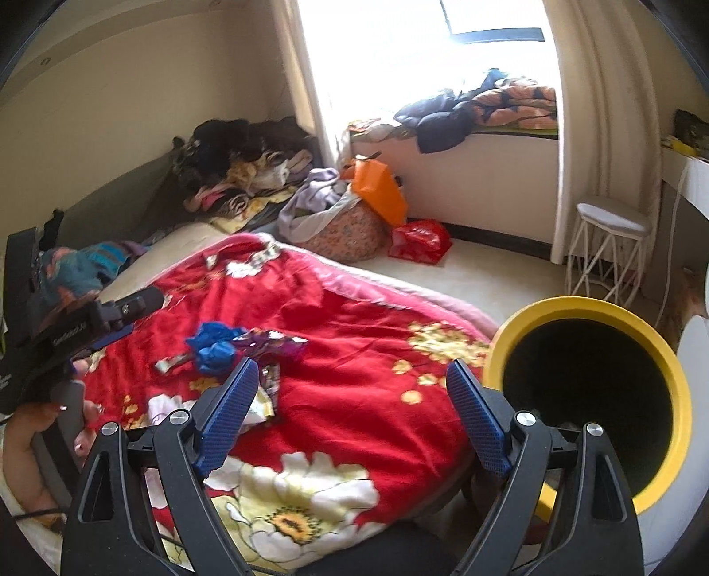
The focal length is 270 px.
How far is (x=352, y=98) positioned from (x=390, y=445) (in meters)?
2.14

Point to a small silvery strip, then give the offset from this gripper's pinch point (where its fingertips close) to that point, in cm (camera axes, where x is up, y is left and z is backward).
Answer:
(171, 363), offset (-6.0, 24.1, -16.3)

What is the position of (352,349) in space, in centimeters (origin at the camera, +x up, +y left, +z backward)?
(-6.7, 0.1, -30.8)

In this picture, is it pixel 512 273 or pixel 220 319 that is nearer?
pixel 220 319

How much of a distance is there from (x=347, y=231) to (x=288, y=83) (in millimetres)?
1277

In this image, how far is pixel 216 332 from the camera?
0.32 meters

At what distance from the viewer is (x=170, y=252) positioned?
43.46 inches

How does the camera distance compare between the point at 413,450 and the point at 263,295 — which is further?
the point at 263,295

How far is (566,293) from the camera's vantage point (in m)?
0.94

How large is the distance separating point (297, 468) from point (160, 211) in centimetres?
221.1

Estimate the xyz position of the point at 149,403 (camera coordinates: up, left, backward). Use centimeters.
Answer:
(-13.5, 24.3, -23.7)

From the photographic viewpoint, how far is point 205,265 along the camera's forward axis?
0.67 m

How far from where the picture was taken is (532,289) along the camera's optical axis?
3.447ft

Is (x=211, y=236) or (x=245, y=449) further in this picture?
(x=211, y=236)

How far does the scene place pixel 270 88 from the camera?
6.568 feet

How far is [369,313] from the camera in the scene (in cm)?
36.1

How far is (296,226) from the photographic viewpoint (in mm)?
1498

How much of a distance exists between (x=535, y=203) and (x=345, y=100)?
1.44 metres
